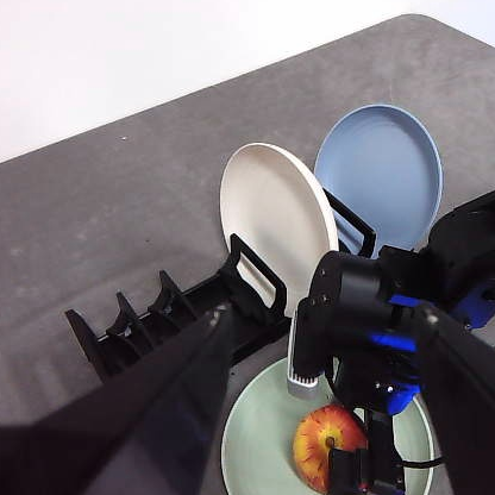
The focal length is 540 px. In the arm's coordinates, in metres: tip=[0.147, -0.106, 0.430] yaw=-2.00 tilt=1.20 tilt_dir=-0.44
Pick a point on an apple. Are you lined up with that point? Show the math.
Apple: pixel (330, 426)
Where the gripper would land if lowered straight down: below the image
Offset right in the image ≈ 0.012 m
Offset up in the image ≈ 0.146 m
Image right, in the arm's axes = (cos(yaw), sin(yaw)) = (cos(-2.00), sin(-2.00)) = (-0.416, -0.909)
Image up, in the arm's axes = (-sin(yaw), cos(yaw)) = (0.909, -0.416)
Move = offset right × image right + offset up × image up = 0.012 × (-0.416, -0.909) + 0.146 × (0.909, -0.416) = (0.128, -0.072) m
Target = tip + move = (0.147, -0.106) + (0.128, -0.072) = (0.275, -0.178) m
Distance to move = √(0.128² + (-0.072)²) = 0.147 m
Lined up (within 0.02 m)? 0.147 ≥ 0.02, so no
